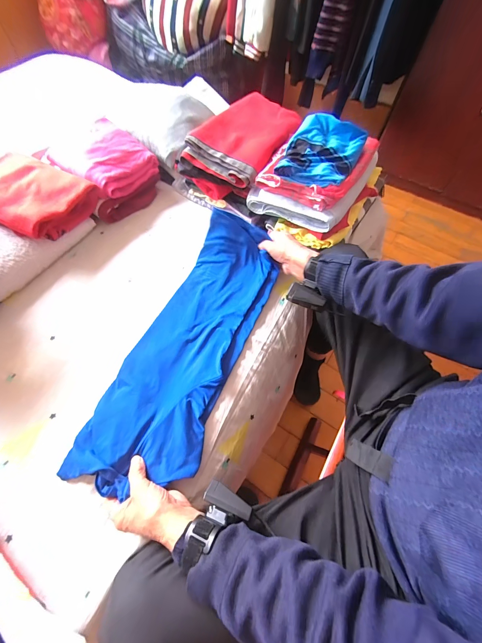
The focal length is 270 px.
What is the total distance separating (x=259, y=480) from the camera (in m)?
0.772

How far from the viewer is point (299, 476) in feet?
2.635

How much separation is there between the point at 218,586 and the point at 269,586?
0.181ft

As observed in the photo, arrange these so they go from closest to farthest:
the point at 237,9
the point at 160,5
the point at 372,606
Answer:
the point at 372,606
the point at 237,9
the point at 160,5

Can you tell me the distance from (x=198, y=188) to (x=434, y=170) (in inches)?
48.27

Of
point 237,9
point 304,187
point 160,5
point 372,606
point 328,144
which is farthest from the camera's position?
point 160,5

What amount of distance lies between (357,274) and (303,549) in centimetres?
36.0

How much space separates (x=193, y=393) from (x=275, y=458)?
18.28 inches

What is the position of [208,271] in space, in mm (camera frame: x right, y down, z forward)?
(-74, -114, 616)

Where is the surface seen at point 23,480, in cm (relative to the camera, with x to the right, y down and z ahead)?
(-34.1, 24.9, 42.3)

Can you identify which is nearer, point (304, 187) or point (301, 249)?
point (301, 249)

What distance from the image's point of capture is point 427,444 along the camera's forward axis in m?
0.268

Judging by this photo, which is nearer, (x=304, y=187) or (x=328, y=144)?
(x=304, y=187)

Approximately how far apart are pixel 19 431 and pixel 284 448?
652 mm

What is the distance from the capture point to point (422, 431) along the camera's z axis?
0.274 metres

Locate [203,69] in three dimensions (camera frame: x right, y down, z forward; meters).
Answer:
(-0.235, -1.597, 1.707)

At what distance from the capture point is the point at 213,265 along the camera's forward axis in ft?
2.017

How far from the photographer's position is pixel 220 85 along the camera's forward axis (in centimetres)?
187.9

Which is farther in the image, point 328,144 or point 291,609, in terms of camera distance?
point 328,144

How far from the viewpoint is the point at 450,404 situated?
0.257 m

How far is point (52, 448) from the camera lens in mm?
449

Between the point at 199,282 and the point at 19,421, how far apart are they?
1.369ft

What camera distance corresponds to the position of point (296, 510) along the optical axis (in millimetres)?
412
